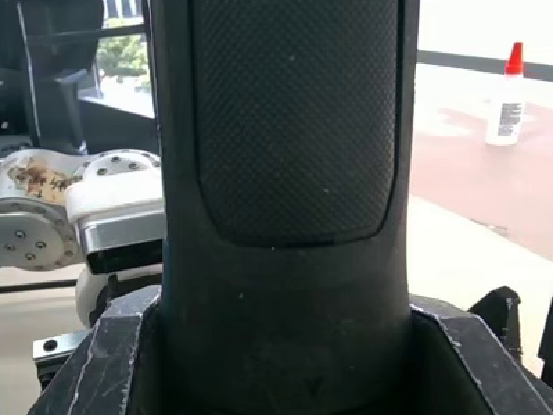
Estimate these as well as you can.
nearer item, pixel 352,165 vs pixel 9,379	pixel 352,165
depth of pixel 178,52	63 mm
pixel 264,362 camera distance	68 mm
pixel 349,261 observed depth	66 mm
camera range to pixel 178,163	66 mm
